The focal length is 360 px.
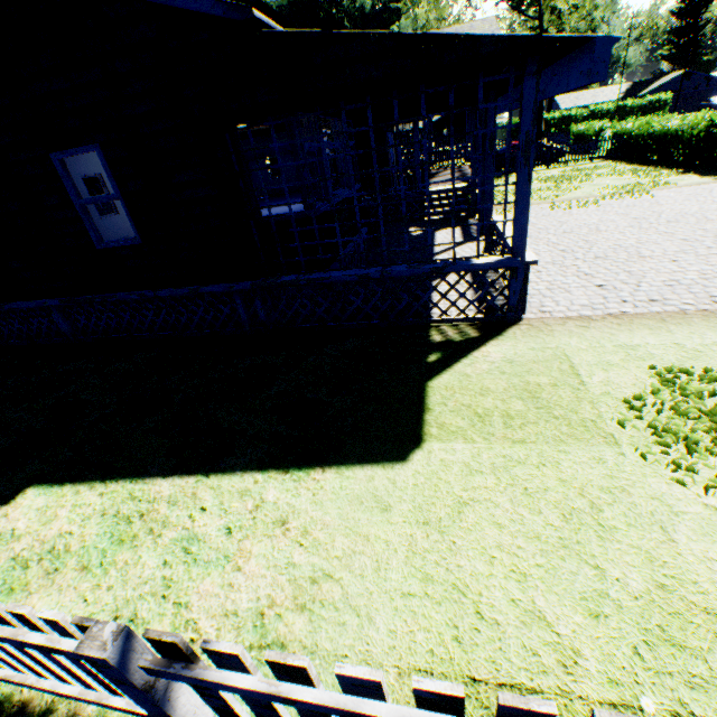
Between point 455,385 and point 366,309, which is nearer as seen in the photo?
point 455,385

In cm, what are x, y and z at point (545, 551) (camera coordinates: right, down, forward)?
(144, 149, 277)

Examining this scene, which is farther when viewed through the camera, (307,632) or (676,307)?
(676,307)

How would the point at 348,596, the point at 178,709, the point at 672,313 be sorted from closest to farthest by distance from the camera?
the point at 178,709 → the point at 348,596 → the point at 672,313

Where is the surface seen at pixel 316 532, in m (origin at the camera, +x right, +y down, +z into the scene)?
(-0.38, 1.56, 3.20)

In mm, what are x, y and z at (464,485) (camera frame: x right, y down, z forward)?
(1003, 1205, 3396)

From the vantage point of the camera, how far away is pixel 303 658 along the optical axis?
1.32 m

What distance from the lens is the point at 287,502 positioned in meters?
3.54

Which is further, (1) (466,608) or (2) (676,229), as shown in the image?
(2) (676,229)

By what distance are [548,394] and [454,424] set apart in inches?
48.9

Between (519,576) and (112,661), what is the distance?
99.2 inches

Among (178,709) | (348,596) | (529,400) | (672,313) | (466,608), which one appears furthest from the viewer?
(672,313)

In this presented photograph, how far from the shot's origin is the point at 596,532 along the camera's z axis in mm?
2838

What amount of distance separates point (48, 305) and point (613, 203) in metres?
16.6

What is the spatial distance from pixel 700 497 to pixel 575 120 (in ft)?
219

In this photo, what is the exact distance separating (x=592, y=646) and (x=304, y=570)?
202cm

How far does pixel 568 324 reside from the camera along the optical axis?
5.70 m

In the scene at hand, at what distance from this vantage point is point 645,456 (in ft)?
10.9

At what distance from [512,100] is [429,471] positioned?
4.71 m

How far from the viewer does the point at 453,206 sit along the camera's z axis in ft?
17.6

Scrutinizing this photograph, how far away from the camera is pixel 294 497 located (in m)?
3.57

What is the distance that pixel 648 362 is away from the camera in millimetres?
4574

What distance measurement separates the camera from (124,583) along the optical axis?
306cm
